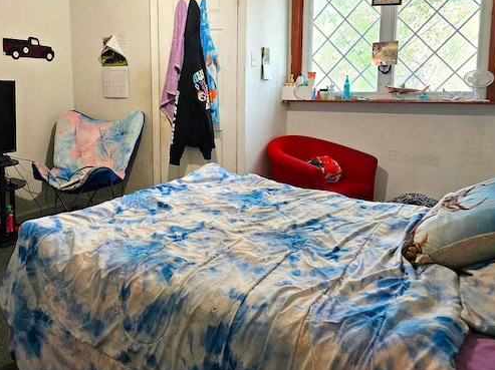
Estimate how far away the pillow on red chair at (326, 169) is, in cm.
344.7
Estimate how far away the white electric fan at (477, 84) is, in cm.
326.6
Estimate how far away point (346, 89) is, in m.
3.805
